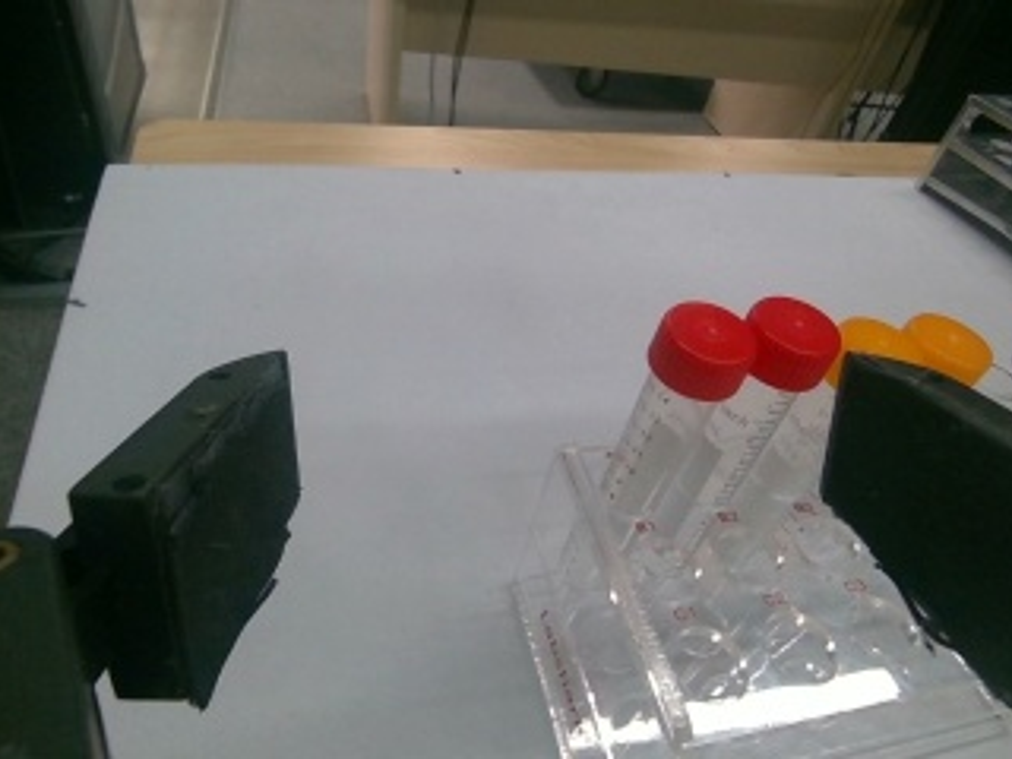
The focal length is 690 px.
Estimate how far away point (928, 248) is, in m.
0.462
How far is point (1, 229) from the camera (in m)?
1.275
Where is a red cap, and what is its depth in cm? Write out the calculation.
Position in the image: (700, 349)
Edges: (658, 329), (746, 373)
Apparent size = √((746 - 658)² + (373 - 329)²) = 98 px
Actual size ≈ 2.0 cm
Depth = focal length · actual size / apparent size = 690 · 2.0 / 98 = 14.1 cm
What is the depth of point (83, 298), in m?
0.305
